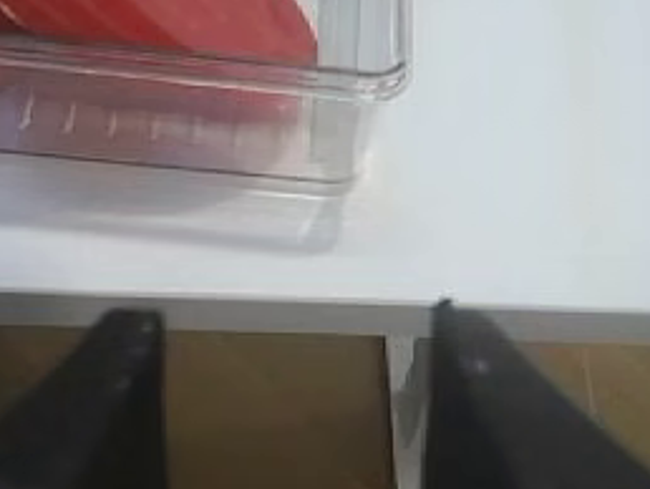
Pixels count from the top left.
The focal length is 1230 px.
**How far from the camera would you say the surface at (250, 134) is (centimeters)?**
30.2 cm

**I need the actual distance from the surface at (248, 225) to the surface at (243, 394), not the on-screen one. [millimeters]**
863 mm

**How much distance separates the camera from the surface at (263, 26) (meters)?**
0.312 m

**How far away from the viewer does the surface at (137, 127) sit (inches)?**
11.8 in

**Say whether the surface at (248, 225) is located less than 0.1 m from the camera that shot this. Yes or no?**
No

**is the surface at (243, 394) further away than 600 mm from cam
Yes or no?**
Yes

